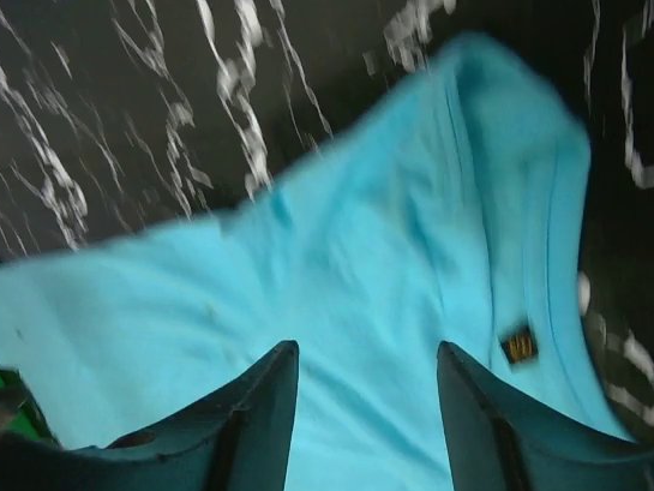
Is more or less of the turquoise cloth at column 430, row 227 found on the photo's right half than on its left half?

more

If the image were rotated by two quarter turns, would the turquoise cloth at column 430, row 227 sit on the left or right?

left

